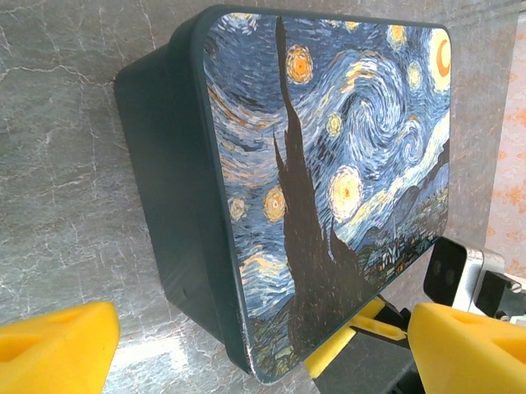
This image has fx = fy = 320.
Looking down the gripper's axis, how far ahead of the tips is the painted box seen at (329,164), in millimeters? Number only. 49
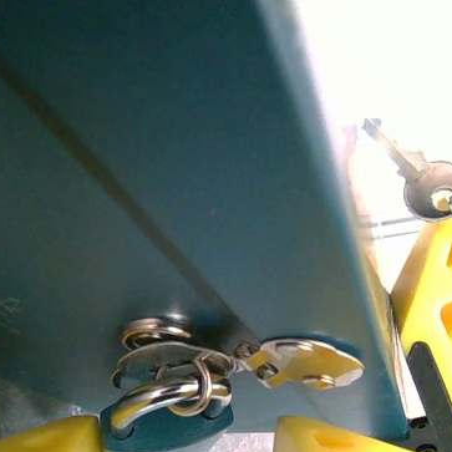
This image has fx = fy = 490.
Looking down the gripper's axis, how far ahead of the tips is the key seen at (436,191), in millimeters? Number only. 40
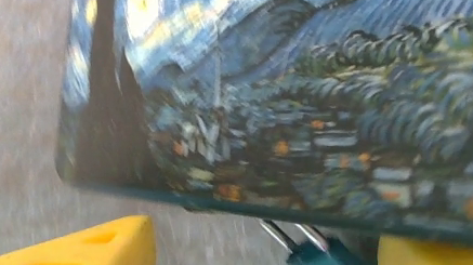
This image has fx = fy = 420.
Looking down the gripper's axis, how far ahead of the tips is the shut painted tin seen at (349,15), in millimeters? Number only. 12
